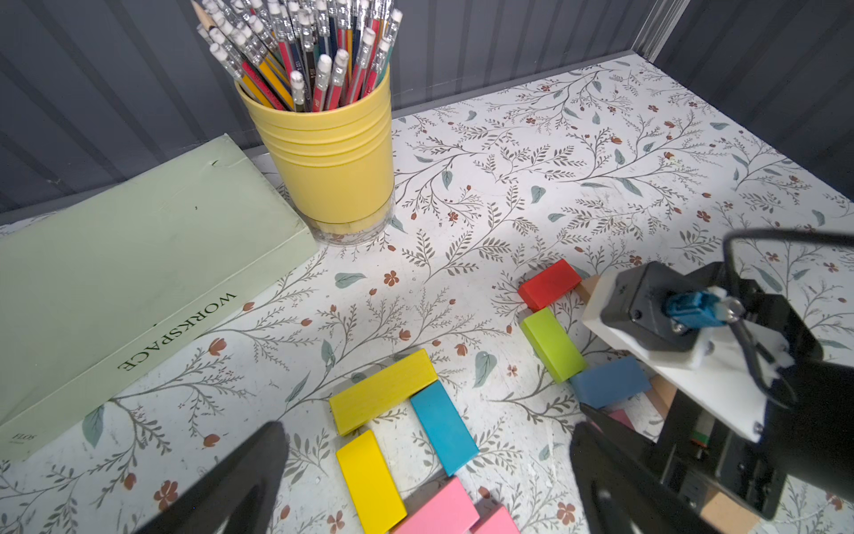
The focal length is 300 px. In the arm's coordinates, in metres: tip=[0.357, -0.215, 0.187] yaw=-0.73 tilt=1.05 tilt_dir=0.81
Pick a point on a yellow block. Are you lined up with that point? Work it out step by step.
Yellow block: pixel (383, 390)
Going straight down, the gripper lands at: (415, 459)
Error right in the picture ≈ -0.028 m
Error up in the picture ≈ 0.046 m
Picture right, in the arm's axes = (cos(yaw), sin(yaw)) = (cos(-0.73), sin(-0.73)) = (0.745, -0.667)
Picture up, in the arm's axes = (-sin(yaw), cos(yaw)) = (0.667, 0.745)
Move = error right × picture right + error up × picture up = -0.028 × (0.745, -0.667) + 0.046 × (0.667, 0.745) = (0.010, 0.053) m
Goal = tip + move = (0.357, -0.215) + (0.010, 0.053) = (0.367, -0.162) m
Distance to move = √(0.010² + 0.053²) = 0.054 m
Lined up (within 0.02 m)? 0.054 ≥ 0.02, so no
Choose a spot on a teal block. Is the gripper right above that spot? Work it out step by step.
Teal block: pixel (443, 432)
Going straight down, the gripper lands at: (415, 459)
Error right in the picture ≈ 0.022 m
Error up in the picture ≈ 0.017 m
Picture right, in the arm's axes = (cos(yaw), sin(yaw)) = (cos(-0.73), sin(-0.73)) = (0.745, -0.667)
Picture up, in the arm's axes = (-sin(yaw), cos(yaw)) = (0.667, 0.745)
Move = error right × picture right + error up × picture up = 0.022 × (0.745, -0.667) + 0.017 × (0.667, 0.745) = (0.028, -0.002) m
Goal = tip + move = (0.357, -0.215) + (0.028, -0.002) = (0.385, -0.217) m
Distance to move = √(0.028² + (-0.002)²) = 0.028 m
Lined up (within 0.02 m)? 0.028 ≥ 0.02, so no
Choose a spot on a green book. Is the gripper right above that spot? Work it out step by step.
Green book: pixel (139, 259)
Going straight down, the gripper lands at: (415, 459)
Error right in the picture ≈ -0.257 m
Error up in the picture ≈ 0.147 m
Picture right, in the arm's axes = (cos(yaw), sin(yaw)) = (cos(-0.73), sin(-0.73)) = (0.745, -0.667)
Picture up, in the arm's axes = (-sin(yaw), cos(yaw)) = (0.667, 0.745)
Move = error right × picture right + error up × picture up = -0.257 × (0.745, -0.667) + 0.147 × (0.667, 0.745) = (-0.093, 0.281) m
Goal = tip + move = (0.357, -0.215) + (-0.093, 0.281) = (0.264, 0.066) m
Distance to move = √((-0.093)² + 0.281²) = 0.296 m
Lined up (within 0.02 m)? 0.296 ≥ 0.02, so no
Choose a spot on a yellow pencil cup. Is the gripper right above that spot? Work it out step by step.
Yellow pencil cup: pixel (332, 157)
Going straight down, the gripper lands at: (415, 459)
Error right in the picture ≈ -0.069 m
Error up in the picture ≈ 0.184 m
Picture right, in the arm's axes = (cos(yaw), sin(yaw)) = (cos(-0.73), sin(-0.73)) = (0.745, -0.667)
Picture up, in the arm's axes = (-sin(yaw), cos(yaw)) = (0.667, 0.745)
Move = error right × picture right + error up × picture up = -0.069 × (0.745, -0.667) + 0.184 × (0.667, 0.745) = (0.071, 0.183) m
Goal = tip + move = (0.357, -0.215) + (0.071, 0.183) = (0.428, -0.032) m
Distance to move = √(0.071² + 0.183²) = 0.196 m
Lined up (within 0.02 m)? 0.196 ≥ 0.02, so no
